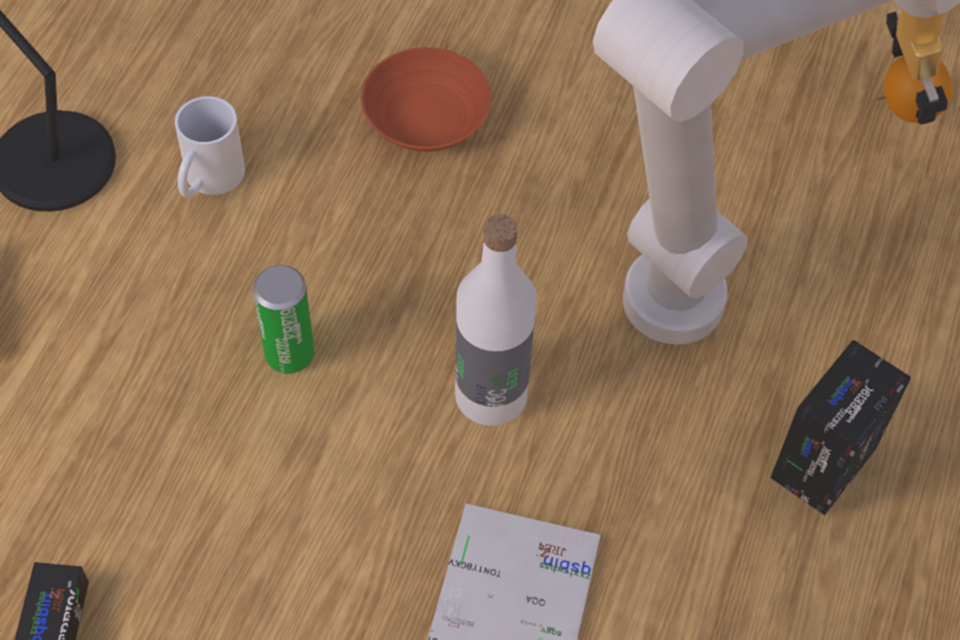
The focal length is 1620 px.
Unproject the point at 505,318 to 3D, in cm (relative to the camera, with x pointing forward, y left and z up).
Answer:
(150.7, -2.4, 0.1)

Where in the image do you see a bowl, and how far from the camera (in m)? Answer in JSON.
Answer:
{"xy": [426, 98], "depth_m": 1.896}

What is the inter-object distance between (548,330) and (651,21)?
20.40 inches

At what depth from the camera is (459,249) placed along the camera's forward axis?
5.868 ft

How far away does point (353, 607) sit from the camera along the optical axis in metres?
1.563

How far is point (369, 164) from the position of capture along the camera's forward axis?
184.8cm

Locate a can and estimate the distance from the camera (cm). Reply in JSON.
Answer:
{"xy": [284, 318], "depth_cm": 160.3}

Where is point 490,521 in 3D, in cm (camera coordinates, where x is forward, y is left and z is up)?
(160.4, -1.0, -20.0)

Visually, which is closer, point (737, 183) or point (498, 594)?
point (498, 594)

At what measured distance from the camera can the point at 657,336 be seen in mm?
1719

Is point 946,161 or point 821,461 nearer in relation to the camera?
point 821,461

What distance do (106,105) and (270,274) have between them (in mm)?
415

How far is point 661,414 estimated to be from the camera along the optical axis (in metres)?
1.684

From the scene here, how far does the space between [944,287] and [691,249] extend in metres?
0.348

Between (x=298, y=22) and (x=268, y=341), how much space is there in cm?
49.3

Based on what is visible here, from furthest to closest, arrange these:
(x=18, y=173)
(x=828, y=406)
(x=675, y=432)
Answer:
(x=18, y=173) > (x=675, y=432) > (x=828, y=406)

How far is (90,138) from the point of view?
183.7 cm

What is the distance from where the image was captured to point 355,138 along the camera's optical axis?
1868 mm

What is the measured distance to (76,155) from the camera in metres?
1.823
